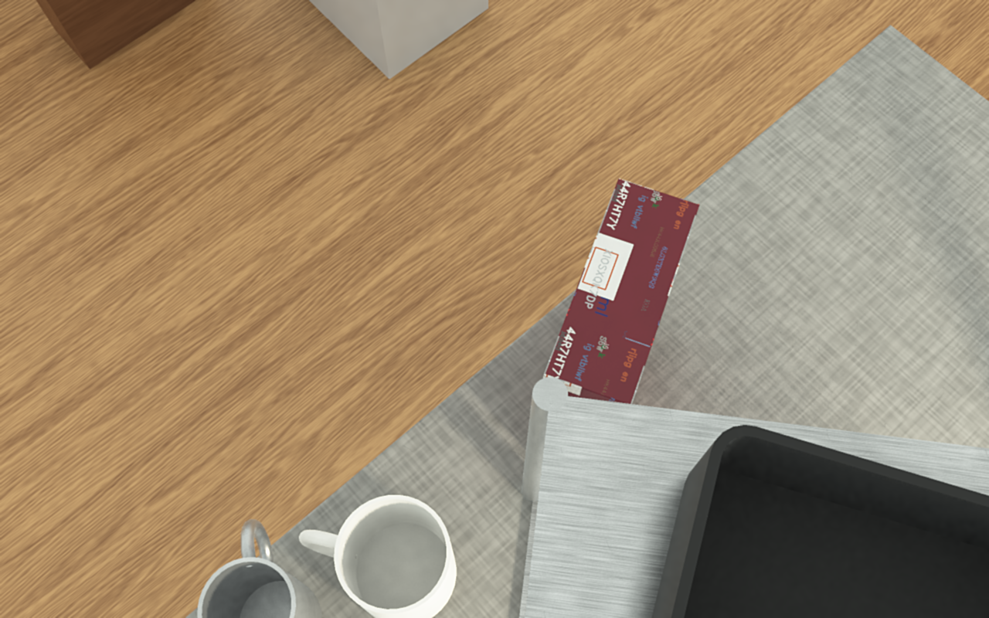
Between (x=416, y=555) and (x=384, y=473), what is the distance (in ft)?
0.246

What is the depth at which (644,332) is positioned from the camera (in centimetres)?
64.9

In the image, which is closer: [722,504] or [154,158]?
[722,504]

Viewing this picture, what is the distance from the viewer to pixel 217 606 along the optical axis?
0.724 metres

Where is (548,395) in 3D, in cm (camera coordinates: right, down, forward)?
(3.2, 5.1, 58.4)

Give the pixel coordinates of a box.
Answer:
[622, 293]

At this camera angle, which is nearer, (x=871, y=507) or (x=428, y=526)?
(x=871, y=507)

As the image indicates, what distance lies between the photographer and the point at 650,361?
875 mm

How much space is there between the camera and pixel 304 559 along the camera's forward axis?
31.85 inches

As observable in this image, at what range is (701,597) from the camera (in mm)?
536

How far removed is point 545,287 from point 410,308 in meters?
0.247

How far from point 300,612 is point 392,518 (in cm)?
11.5

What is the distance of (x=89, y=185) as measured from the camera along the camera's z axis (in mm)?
1871

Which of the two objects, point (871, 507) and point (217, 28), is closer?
point (871, 507)

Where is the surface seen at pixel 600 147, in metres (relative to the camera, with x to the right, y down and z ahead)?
(0.205, -0.313, 1.903)

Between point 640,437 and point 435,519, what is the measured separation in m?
0.212

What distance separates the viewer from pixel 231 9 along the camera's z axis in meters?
2.030

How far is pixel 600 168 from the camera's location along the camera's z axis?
1885 mm
